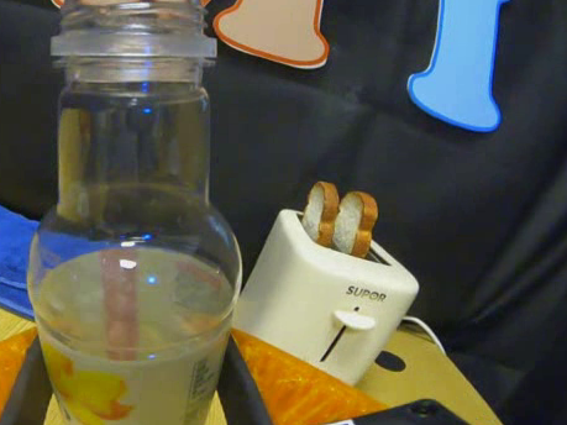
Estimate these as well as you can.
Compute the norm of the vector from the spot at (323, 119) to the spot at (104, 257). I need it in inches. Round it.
About 15 inches.
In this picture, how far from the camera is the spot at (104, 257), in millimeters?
The camera is 76 millimeters from the spot at (104, 257).
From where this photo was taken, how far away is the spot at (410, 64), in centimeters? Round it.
The camera is 41 centimeters from the spot at (410, 64).
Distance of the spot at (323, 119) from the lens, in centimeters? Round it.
Somewhere near 42 centimeters.
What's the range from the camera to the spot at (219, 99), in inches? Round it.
It's 16 inches away.
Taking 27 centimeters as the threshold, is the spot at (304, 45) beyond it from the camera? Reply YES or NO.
YES
